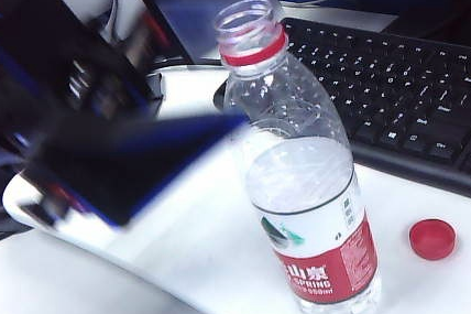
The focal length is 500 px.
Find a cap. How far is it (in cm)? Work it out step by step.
Pixel: (431, 238)
Opposite edges: (433, 218), (433, 260)
Size in the image = 260 - 218 = 42 px
Real size ≈ 3.2 cm
Depth = focal length * real size / size in the image = 500 * 3.2 / 42 = 38.1 cm
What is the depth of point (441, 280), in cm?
35.8
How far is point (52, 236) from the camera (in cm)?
55.7
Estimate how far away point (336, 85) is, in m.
0.509
